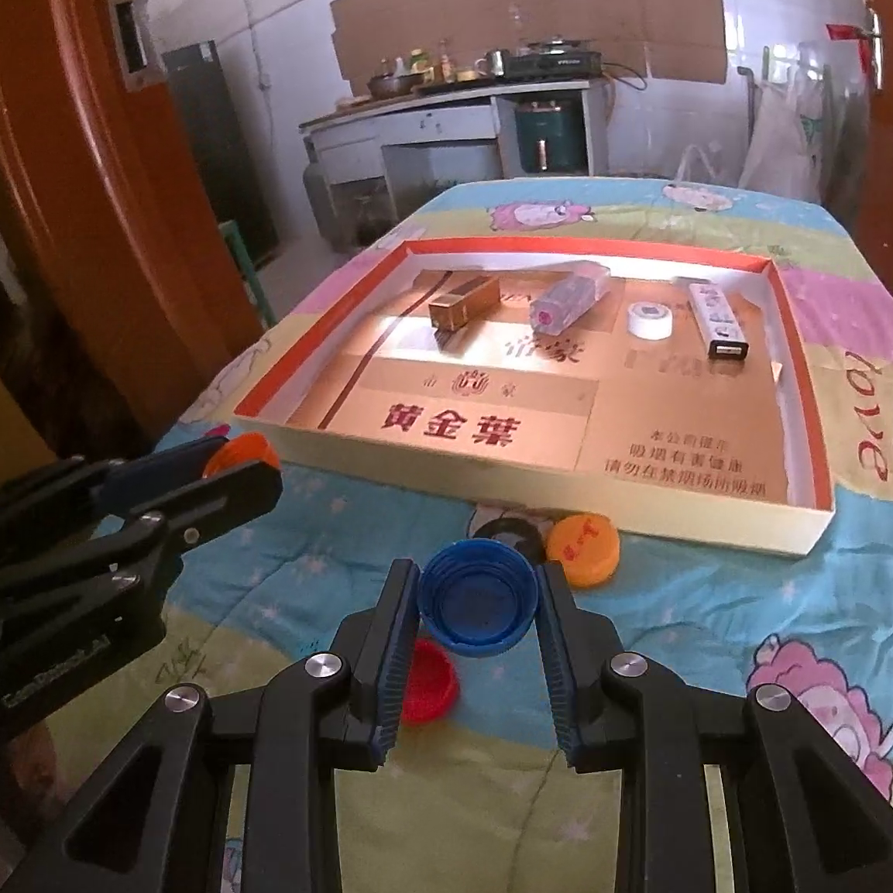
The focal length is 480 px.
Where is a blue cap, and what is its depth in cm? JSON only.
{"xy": [477, 608], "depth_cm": 11.8}
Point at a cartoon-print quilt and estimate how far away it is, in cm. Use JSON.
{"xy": [838, 616], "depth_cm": 14.3}
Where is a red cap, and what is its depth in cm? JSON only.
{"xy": [431, 681], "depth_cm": 15.5}
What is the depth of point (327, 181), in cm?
180.3
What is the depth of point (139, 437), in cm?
29.2
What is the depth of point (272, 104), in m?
2.010
